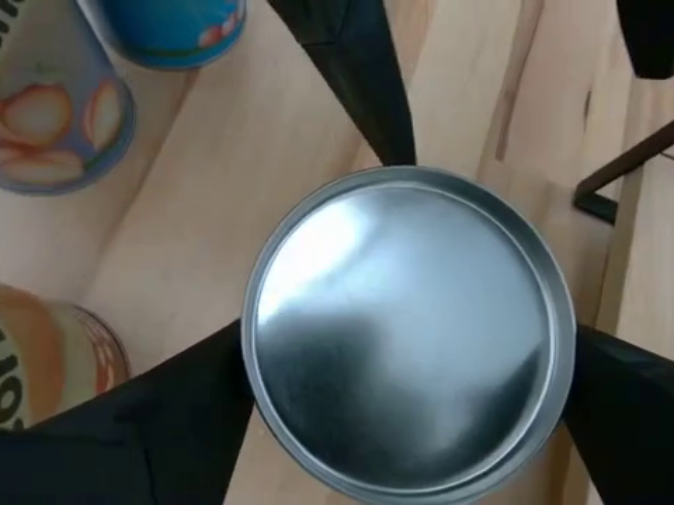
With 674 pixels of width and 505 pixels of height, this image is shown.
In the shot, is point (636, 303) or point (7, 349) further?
point (636, 303)

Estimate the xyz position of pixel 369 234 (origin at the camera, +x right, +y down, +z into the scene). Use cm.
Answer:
(0.7, -0.4, 9.4)

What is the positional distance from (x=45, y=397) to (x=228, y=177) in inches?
4.38

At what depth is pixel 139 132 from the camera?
0.197 metres

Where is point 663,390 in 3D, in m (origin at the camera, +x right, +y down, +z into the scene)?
(0.050, 0.021, 0.065)

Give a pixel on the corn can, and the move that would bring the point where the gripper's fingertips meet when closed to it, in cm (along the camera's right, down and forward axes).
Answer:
(3, 379), offset (-8.5, 0.6, -1.4)

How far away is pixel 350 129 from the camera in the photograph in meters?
0.209

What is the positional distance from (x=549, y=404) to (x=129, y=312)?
0.498 feet

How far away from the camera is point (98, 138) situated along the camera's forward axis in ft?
0.571

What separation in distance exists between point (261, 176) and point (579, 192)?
14.8cm

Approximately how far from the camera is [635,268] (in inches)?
6.22

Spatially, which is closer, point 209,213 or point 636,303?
point 636,303

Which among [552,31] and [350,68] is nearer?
[350,68]

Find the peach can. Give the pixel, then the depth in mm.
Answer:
(17, 98), 135 mm

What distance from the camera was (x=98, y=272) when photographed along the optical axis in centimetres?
18.0

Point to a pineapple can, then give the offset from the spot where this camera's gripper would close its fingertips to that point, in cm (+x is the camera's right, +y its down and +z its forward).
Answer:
(410, 330), offset (-0.3, -0.3, -1.8)

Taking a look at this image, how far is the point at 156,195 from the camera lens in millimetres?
191

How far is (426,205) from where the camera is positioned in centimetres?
9.5

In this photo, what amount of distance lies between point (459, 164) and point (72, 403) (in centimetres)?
17.5

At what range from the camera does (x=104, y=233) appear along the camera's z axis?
0.605ft
